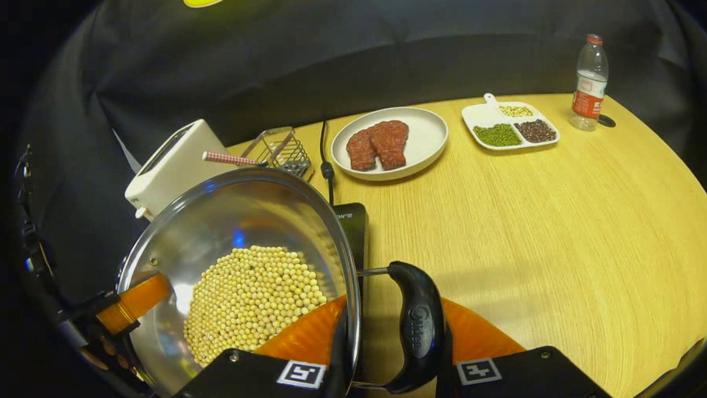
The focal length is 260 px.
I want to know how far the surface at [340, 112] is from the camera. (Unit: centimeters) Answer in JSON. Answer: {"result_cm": 55.5}
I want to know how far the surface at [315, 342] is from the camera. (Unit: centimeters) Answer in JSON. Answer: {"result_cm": 8.9}
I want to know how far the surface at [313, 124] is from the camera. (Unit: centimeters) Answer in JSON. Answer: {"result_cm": 57.8}
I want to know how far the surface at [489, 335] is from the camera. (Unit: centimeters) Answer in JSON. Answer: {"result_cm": 8.1}
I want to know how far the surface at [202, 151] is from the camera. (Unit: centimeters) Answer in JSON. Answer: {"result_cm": 42.6}
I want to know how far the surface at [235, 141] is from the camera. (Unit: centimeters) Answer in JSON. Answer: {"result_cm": 63.5}
